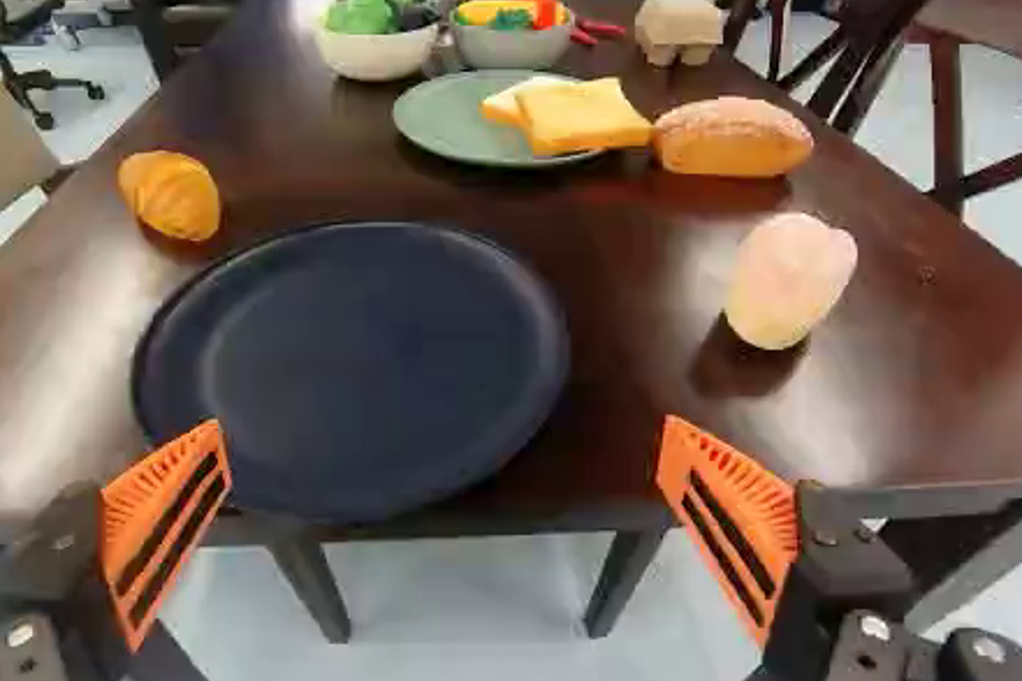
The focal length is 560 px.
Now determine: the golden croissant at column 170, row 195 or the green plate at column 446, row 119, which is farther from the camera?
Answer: the green plate
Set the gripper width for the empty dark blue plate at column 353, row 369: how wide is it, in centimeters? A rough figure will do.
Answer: 24 centimeters
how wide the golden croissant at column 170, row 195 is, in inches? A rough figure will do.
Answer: 3 inches
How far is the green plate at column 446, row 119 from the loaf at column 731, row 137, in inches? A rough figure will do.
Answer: 11 inches
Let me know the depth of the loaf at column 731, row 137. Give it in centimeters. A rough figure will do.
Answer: 49 centimeters
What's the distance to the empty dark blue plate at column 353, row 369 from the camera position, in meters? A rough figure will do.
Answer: 0.32 meters
